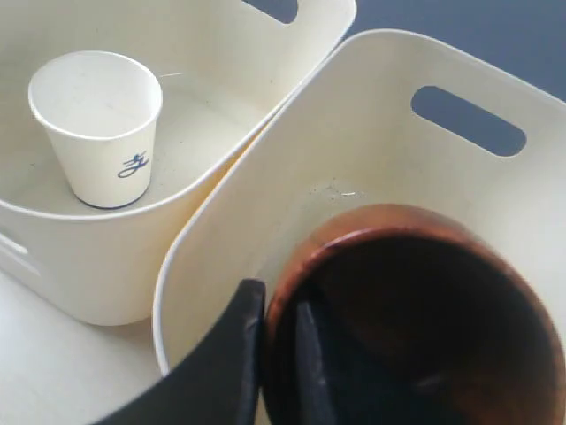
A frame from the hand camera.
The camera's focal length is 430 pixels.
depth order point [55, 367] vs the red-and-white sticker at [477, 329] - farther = not in frame
